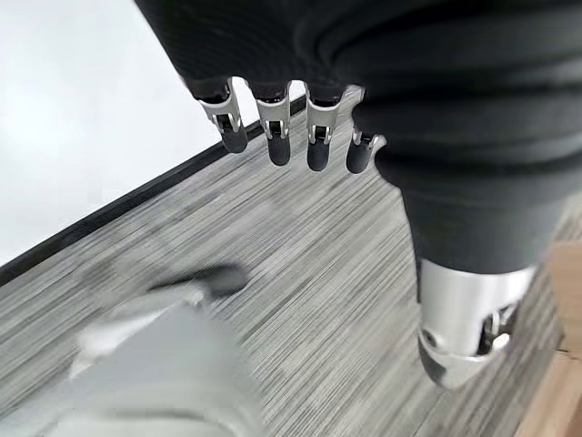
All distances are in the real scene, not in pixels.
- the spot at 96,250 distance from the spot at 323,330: 481 mm.
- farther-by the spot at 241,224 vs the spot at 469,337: 544 mm.
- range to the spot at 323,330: 650 mm.
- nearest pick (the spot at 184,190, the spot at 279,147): The spot at 279,147.
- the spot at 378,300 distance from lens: 718 mm.
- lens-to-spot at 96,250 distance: 521 mm.
